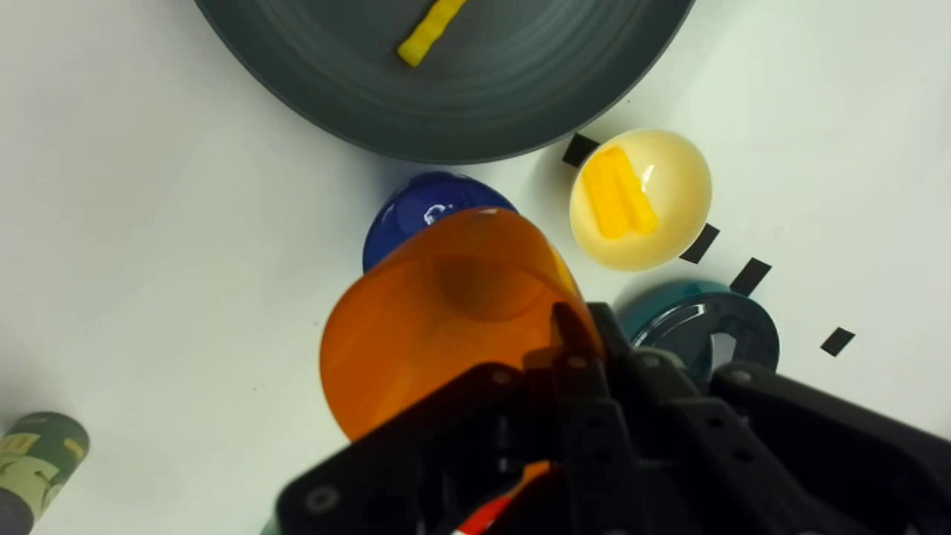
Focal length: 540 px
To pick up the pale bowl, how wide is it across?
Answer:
79 mm
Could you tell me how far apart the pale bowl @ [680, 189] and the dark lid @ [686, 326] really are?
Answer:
90 mm
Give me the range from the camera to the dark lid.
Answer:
348 mm
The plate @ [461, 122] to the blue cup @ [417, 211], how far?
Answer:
73 mm
